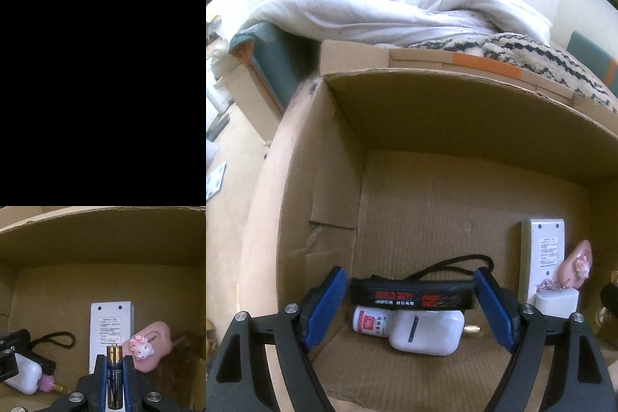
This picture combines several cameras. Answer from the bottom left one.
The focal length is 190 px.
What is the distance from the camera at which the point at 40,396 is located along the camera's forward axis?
8.17 inches

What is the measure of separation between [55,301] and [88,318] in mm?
57

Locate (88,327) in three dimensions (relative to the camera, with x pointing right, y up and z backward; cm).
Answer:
(-1.7, -2.2, -22.6)

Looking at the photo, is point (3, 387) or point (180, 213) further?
point (3, 387)

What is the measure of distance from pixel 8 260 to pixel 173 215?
0.235m

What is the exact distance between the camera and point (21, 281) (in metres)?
0.284

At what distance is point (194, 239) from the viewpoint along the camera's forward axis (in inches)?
5.39

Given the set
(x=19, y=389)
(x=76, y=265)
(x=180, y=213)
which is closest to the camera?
(x=180, y=213)

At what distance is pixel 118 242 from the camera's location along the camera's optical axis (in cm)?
17.3

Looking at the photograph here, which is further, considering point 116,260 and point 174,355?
point 116,260

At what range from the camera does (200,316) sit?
6.82 inches

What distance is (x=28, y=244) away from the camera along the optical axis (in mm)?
197

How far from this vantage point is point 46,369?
0.224m

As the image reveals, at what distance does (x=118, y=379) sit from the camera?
112mm

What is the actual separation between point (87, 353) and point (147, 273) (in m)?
0.118

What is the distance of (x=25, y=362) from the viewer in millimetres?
210

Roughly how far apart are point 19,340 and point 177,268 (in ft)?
0.621

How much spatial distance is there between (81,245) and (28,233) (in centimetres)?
5.7

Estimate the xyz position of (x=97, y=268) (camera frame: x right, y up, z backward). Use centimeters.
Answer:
(-0.7, 5.1, -23.6)

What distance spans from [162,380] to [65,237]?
177 mm

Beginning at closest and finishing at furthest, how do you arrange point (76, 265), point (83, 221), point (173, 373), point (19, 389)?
point (83, 221), point (173, 373), point (19, 389), point (76, 265)

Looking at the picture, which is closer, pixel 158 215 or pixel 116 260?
pixel 158 215

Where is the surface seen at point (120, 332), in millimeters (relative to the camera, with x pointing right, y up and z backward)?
(17, -24, -189)
